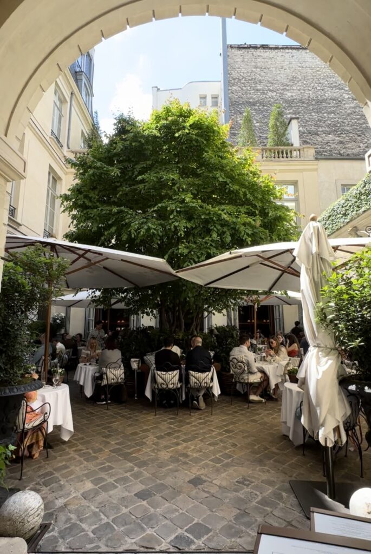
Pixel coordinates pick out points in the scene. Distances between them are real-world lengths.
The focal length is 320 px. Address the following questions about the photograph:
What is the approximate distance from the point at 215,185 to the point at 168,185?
46.1 inches

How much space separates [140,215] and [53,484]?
545 centimetres

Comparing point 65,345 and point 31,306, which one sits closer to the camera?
point 31,306

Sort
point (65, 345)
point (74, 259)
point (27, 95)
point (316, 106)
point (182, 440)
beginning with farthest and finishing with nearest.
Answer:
point (316, 106) > point (65, 345) > point (74, 259) > point (182, 440) > point (27, 95)

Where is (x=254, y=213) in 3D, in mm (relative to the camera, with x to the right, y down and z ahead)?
(1715, -1586, 8055)

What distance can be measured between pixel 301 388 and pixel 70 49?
4.20 m

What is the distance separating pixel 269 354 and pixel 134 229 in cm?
419

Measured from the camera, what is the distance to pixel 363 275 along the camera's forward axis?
284 centimetres

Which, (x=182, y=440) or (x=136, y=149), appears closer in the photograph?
(x=182, y=440)

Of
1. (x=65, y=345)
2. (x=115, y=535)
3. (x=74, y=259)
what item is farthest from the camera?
(x=65, y=345)

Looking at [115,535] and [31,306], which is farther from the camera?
[31,306]

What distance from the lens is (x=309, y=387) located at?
10.2 ft

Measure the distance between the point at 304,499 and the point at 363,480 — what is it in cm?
95

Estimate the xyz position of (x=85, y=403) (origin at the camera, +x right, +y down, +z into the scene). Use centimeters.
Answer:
(-207, 261, 668)

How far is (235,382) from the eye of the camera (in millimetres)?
7281

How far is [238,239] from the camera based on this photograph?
7.69 m

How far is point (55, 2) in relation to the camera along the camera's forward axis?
277 cm

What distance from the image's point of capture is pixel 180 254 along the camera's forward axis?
23.9 ft

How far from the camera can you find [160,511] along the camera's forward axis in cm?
286

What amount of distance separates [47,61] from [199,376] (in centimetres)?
506

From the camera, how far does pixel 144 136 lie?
26.4 ft

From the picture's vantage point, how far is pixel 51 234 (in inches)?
540

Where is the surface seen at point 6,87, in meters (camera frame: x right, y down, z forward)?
(-1.58, -1.68, 2.86)
